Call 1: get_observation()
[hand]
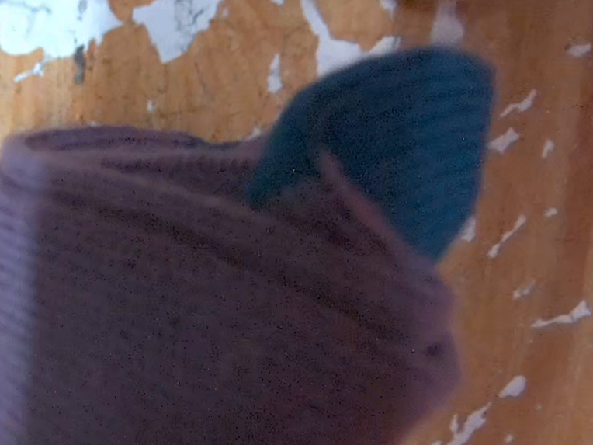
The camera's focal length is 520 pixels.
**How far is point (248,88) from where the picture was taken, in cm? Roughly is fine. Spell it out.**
Eleven centimetres.

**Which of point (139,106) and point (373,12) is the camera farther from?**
Point (373,12).

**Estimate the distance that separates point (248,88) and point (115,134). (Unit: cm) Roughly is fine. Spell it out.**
Three centimetres.

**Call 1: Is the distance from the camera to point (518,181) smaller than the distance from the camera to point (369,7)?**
Nope.

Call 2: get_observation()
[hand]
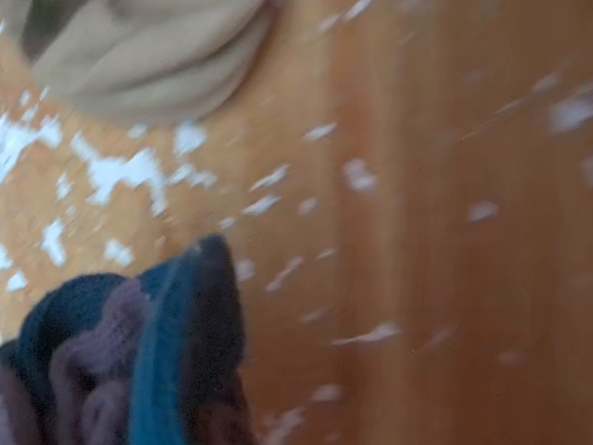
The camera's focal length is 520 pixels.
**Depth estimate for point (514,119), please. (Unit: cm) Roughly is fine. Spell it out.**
Twenty-one centimetres.

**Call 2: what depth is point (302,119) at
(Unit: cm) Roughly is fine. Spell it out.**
Nineteen centimetres.

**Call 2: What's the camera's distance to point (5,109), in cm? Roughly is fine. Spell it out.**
Fifteen centimetres.

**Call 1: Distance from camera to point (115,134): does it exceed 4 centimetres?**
Yep.

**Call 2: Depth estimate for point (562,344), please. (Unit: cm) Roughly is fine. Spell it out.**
Twenty-three centimetres.

